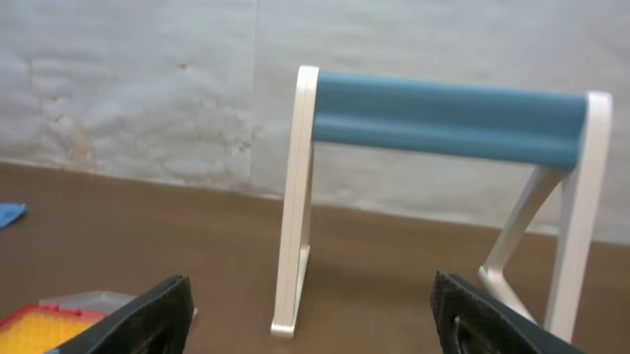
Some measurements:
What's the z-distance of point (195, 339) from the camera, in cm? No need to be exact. Depth: 34 cm.
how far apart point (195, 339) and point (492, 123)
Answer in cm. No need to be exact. Estimated: 38 cm.
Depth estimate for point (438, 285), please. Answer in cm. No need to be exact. 10 cm or so.
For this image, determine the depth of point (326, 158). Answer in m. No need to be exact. About 0.65 m from the camera.
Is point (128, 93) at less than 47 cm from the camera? no
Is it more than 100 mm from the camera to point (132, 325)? no
